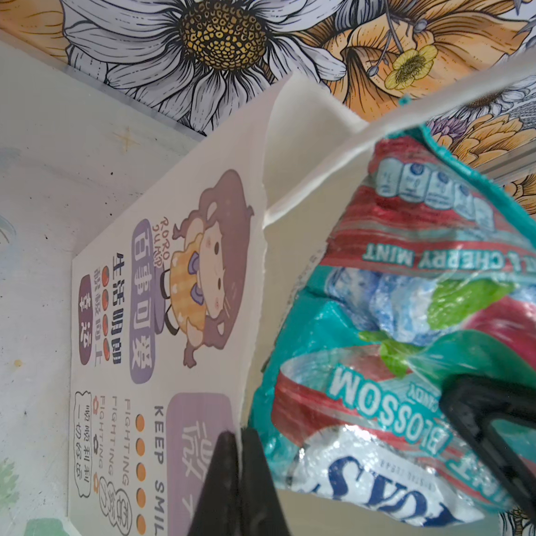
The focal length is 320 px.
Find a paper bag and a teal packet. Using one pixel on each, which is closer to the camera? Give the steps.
Paper bag: pixel (112, 341), depth ≈ 19.8 cm
Teal packet: pixel (433, 316), depth ≈ 11.0 cm
Depths: 11.0 < 19.8
Closer: teal packet
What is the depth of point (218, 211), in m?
0.119
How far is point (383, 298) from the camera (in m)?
0.110
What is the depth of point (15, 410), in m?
0.260
